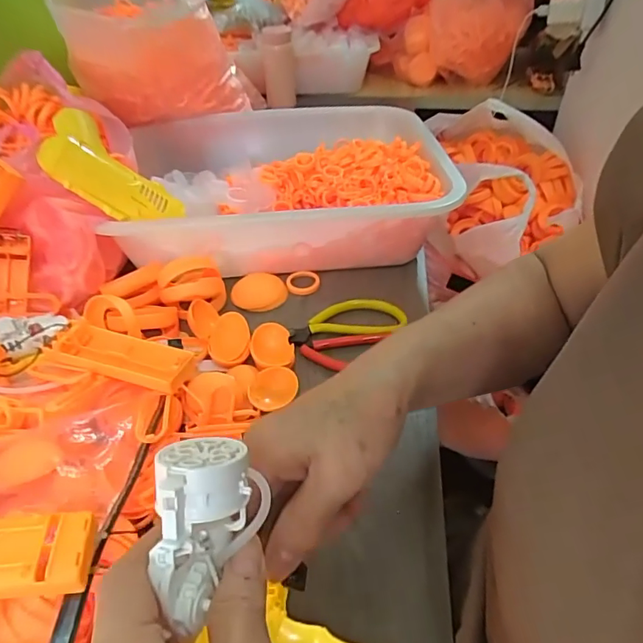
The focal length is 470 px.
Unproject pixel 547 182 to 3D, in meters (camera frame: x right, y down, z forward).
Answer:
(0.368, -0.227, 0.770)

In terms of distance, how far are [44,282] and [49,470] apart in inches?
8.34

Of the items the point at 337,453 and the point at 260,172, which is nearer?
the point at 337,453

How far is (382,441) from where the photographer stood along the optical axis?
0.218 m

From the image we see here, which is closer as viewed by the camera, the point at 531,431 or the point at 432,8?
the point at 531,431

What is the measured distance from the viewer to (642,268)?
0.190 m

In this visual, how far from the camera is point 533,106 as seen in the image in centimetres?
90.5

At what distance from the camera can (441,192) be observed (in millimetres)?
478

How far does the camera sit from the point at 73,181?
0.418 m

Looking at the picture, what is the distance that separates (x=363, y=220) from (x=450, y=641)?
32.5cm

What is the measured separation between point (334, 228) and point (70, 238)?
23.8cm

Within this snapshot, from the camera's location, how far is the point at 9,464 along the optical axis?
0.272 m

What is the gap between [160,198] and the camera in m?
0.460

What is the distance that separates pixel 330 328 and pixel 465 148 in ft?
1.825

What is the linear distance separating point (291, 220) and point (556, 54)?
0.779 m

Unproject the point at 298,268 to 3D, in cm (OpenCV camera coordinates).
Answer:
(-2.4, -5.6, 49.9)

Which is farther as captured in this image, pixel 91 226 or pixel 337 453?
pixel 91 226

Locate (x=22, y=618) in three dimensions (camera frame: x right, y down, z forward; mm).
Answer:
(-138, 137, 218)

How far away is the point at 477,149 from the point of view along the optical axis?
2.738 feet

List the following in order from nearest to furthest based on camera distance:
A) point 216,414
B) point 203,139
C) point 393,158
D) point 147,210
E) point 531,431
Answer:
1. point 531,431
2. point 216,414
3. point 147,210
4. point 393,158
5. point 203,139

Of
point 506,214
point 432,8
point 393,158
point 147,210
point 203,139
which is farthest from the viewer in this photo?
point 432,8

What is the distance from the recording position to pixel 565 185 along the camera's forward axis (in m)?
0.772

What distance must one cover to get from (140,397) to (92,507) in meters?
0.088
